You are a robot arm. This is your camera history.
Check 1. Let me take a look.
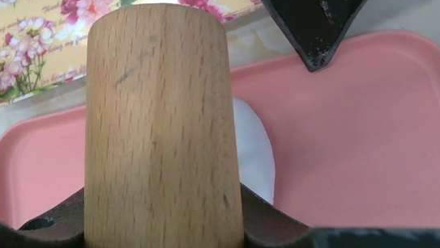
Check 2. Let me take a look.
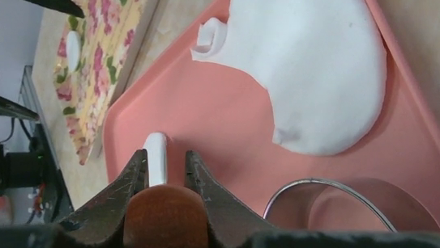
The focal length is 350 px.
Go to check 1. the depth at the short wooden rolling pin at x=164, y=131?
70 millimeters
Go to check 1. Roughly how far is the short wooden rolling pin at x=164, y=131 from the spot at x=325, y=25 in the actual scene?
155 millimeters
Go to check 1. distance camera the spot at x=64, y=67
251 millimeters
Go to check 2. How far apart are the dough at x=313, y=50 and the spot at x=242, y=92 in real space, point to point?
65 millimeters
